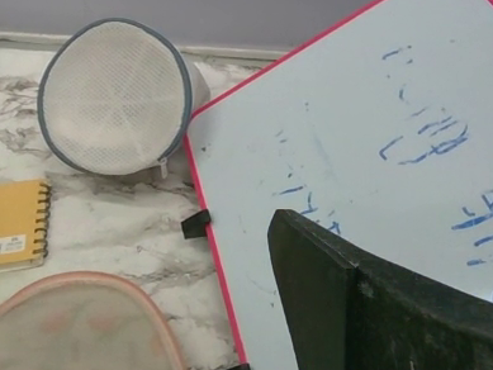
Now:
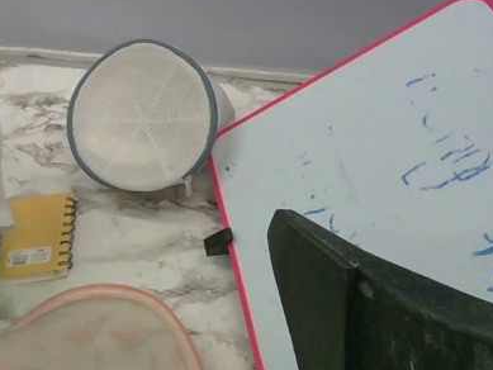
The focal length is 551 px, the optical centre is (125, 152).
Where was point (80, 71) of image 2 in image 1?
[50, 54]
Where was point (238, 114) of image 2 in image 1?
[213, 93]
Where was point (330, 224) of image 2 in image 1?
[309, 204]
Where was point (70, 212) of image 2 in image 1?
[44, 198]
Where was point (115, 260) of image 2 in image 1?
[92, 246]
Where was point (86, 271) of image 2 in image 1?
[62, 259]
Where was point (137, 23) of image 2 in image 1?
[108, 3]
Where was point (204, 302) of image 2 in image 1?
[183, 285]
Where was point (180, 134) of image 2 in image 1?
[154, 115]
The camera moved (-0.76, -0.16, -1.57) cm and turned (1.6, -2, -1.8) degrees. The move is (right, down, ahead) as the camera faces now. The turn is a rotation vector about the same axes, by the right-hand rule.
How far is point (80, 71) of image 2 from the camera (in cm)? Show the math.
Same point in image 1: (50, 54)
Lens distortion: small
With the camera's turn undone = (50, 54) rotated by (-1.6, 2, 1.8) degrees = (73, 68)
Disparity in x = 73 - 80 = -7 px, too small to triangulate
Depth by eye ≈ 81.2 cm
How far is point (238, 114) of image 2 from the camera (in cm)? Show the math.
Same point in image 1: (213, 93)
Lens distortion: small
With the camera's turn undone = (213, 93) rotated by (-1.6, 2, 1.8) degrees = (234, 111)
Disparity in x = 234 - 238 = -4 px, too small to triangulate
Depth by eye ≈ 70.1 cm
